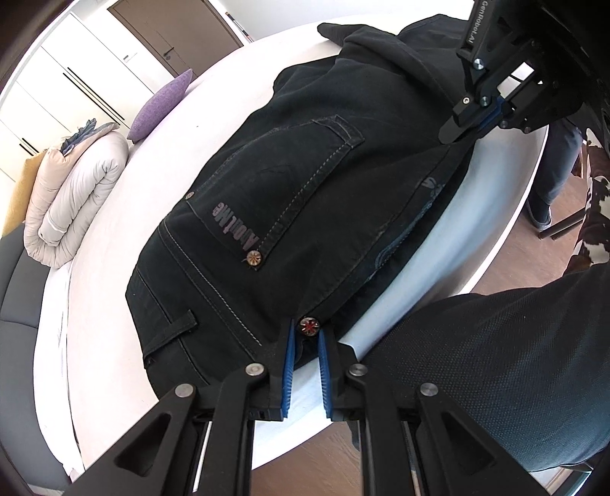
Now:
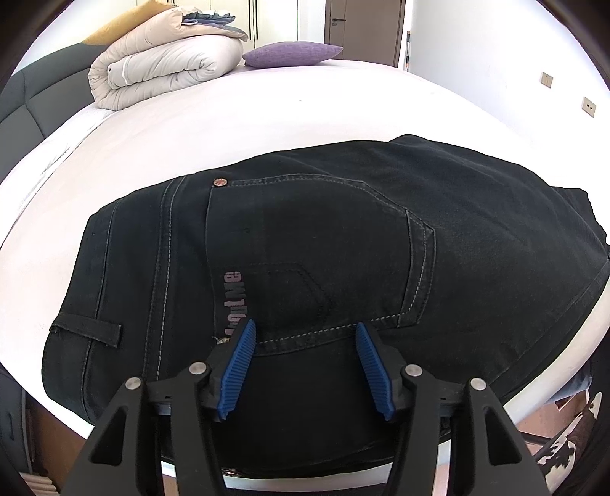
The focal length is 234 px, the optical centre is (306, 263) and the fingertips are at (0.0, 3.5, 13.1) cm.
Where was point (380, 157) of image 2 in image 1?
[274, 107]
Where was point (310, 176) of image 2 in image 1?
[241, 148]
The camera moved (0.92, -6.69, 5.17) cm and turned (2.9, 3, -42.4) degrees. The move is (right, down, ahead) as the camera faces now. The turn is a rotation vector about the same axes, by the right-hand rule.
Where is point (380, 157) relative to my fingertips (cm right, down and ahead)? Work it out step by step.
In image 1: (274, 107)
Lens distortion: too large to triangulate
Estimated depth ≈ 21.4 cm
Right of the camera ≈ 7.6 cm
Down from the camera ≈ -10.8 cm
From the fingertips = (right, down, depth) - fingertips = (7.6, -10.8, 21.4) - (0.0, 3.5, 13.1) = (7.6, -14.3, 8.3) cm
Would closing now pinch that exact spot? no
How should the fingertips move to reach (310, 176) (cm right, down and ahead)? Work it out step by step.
In image 1: (241, 148)
Lens distortion: too large to triangulate
Estimated depth ≈ 17.7 cm
Right of the camera ≈ 0.4 cm
Down from the camera ≈ -6.9 cm
From the fingertips = (right, down, depth) - fingertips = (0.4, -6.9, 17.7) - (0.0, 3.5, 13.1) = (0.4, -10.4, 4.6) cm
Would closing now pinch that exact spot? no
